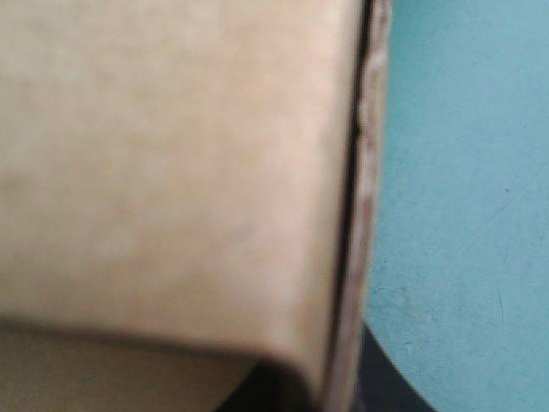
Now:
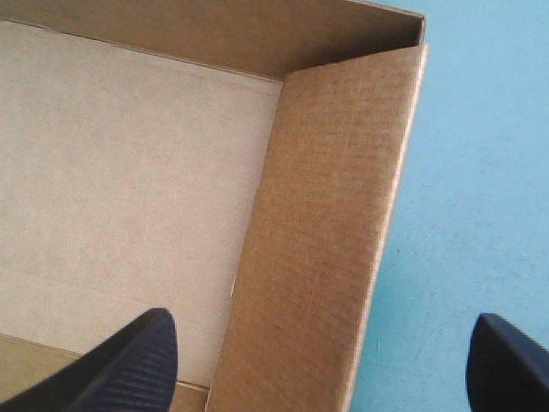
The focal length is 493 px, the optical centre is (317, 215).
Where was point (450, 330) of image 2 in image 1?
out of view
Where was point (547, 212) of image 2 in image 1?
out of view
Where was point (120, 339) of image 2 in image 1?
on the gripper
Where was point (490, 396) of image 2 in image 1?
on the gripper
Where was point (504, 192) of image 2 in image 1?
out of view
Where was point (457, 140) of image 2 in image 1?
out of view
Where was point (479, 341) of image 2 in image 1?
on the gripper
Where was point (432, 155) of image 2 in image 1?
[528, 96]
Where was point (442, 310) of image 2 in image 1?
out of view
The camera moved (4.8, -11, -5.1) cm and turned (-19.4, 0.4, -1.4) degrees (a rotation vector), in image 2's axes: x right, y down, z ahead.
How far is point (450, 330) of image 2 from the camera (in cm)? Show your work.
Match in image 1: out of view, so can't triangulate
Depth by eye ≈ 27.5 cm
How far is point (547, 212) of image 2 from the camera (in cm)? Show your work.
Match in image 1: out of view, so can't triangulate
Depth by eye ≈ 27.6 cm
